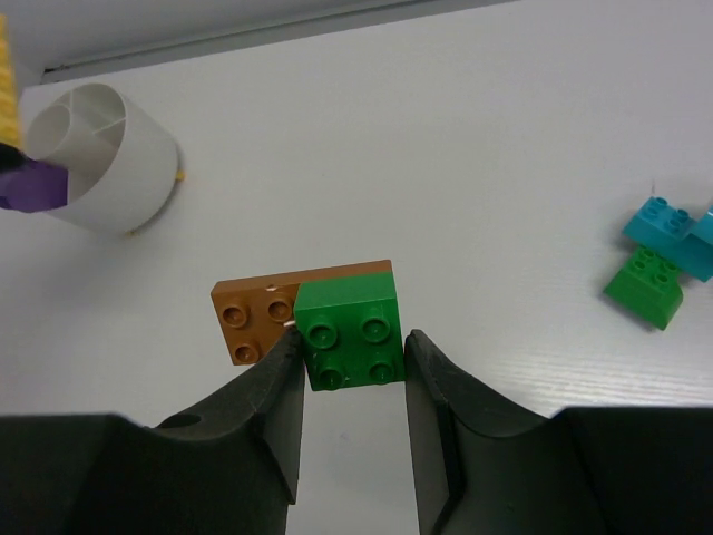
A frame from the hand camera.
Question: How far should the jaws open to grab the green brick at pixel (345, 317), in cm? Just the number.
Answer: 2.9

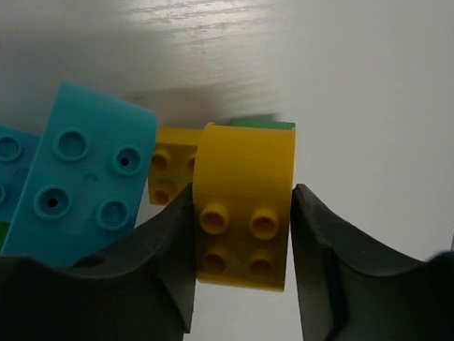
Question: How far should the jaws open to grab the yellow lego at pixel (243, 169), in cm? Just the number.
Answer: 3.1

